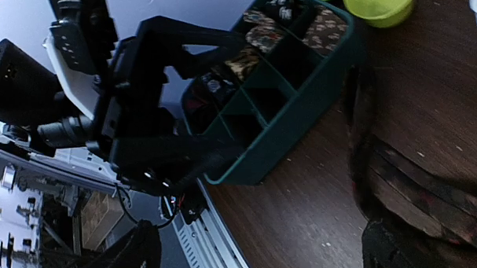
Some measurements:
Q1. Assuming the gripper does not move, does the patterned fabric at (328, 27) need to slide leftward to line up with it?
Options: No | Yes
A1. Yes

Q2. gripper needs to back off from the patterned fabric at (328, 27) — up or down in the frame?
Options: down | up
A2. down

